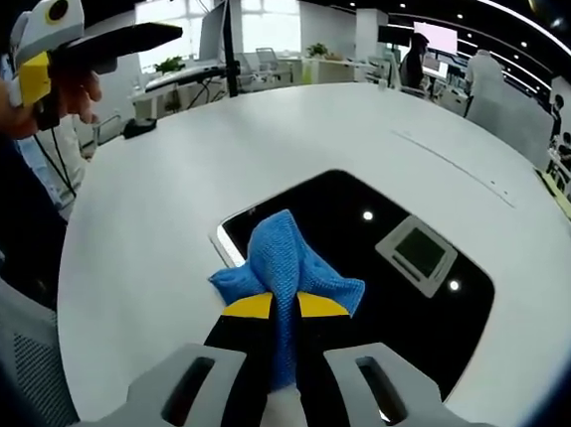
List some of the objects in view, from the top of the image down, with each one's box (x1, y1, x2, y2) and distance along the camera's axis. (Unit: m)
- green potted plant: [306, 43, 328, 58], 3.234 m
- office chair: [256, 48, 279, 71], 3.349 m
- office chair: [235, 53, 255, 93], 2.408 m
- green potted plant: [155, 56, 185, 74], 1.988 m
- black glass scale: [223, 170, 494, 399], 0.111 m

